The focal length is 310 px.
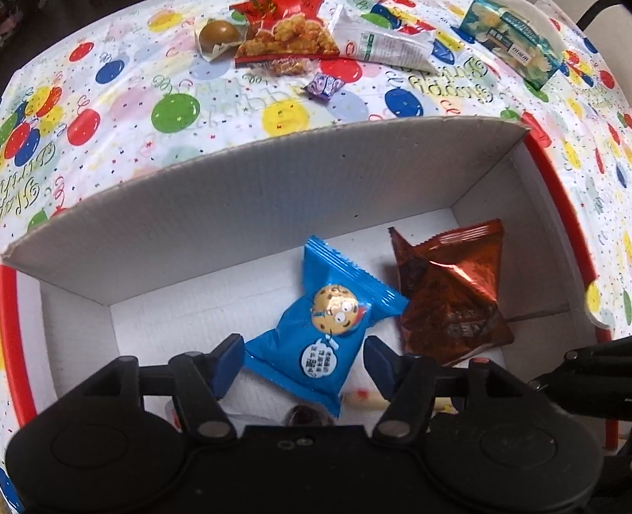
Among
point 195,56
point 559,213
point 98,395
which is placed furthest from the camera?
point 195,56

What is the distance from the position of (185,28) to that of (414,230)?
1.147ft

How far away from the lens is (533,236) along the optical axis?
151 millimetres

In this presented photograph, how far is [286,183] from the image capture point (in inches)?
5.04

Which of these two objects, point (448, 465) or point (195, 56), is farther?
point (195, 56)

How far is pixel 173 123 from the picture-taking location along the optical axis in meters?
0.22

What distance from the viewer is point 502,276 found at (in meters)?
0.19

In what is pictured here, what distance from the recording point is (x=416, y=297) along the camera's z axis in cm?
17.6

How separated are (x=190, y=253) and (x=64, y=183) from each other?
0.17 metres

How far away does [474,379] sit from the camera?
0.08 meters

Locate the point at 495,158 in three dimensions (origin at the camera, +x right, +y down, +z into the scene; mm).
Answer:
(112, -62, 161)

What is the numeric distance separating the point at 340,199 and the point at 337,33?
8.95 inches

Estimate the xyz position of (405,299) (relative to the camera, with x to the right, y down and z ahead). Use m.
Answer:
(0.052, 0.025, 0.173)

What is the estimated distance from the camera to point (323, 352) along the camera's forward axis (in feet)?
0.50

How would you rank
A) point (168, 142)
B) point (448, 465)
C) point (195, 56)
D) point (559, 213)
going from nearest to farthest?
point (448, 465), point (559, 213), point (168, 142), point (195, 56)

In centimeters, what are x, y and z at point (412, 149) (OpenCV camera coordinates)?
(4.6, -5.1, 13.4)

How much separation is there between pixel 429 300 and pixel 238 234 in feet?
0.38

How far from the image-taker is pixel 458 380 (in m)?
0.09

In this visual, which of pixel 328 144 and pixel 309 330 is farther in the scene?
pixel 309 330

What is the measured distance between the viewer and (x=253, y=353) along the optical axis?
0.528ft

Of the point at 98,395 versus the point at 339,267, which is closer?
the point at 98,395

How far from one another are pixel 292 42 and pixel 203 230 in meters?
0.22

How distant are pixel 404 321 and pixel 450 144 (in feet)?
0.36
